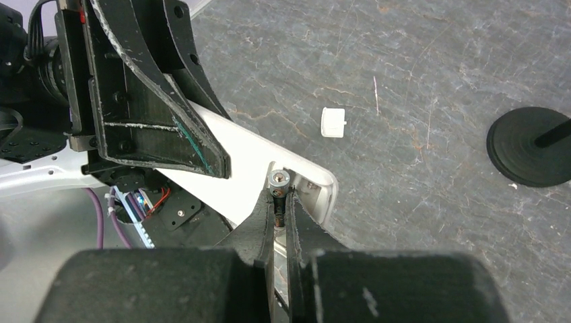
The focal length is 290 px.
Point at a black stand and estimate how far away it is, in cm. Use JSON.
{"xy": [528, 142], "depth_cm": 39.3}
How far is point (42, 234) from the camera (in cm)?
51.3
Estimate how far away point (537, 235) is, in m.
0.378
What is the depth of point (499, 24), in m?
0.461
